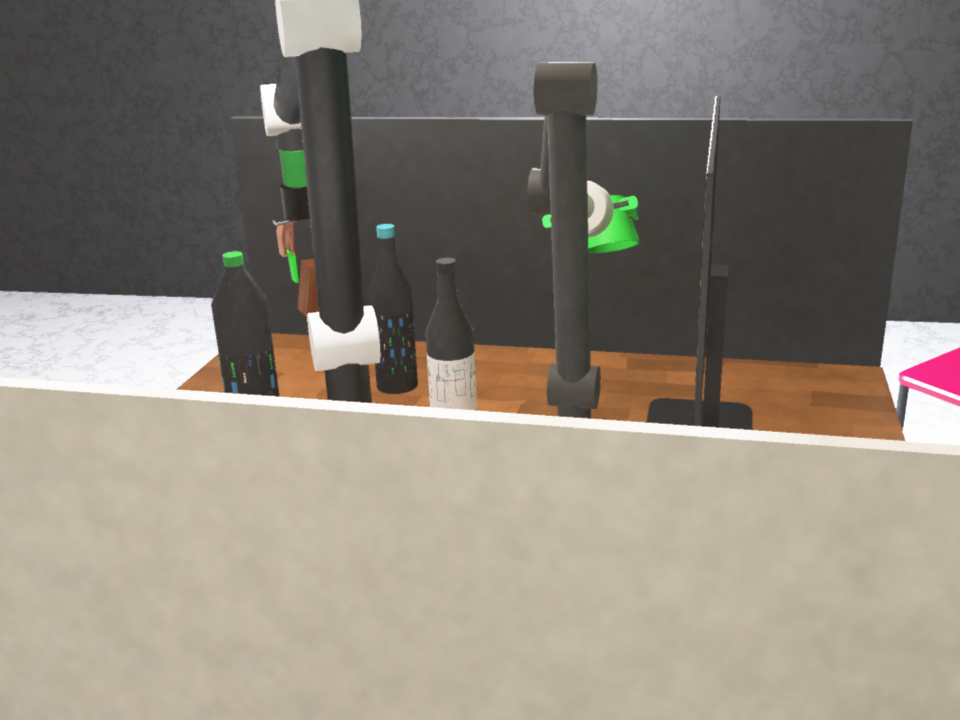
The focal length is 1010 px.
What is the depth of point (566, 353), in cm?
141.4
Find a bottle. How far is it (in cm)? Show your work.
Pixel: (393, 319)
Opposite edges: (385, 224), (397, 393)
Apparent size = √((397 − 385)² + (393 − 224)²) = 169 px
Physical size ≈ 30.7 cm
Depth = focal length × physical size ÷ apparent size = 1010 × 30.7 ÷ 169 = 183.5 cm
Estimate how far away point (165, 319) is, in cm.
490.0
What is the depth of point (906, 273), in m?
4.431
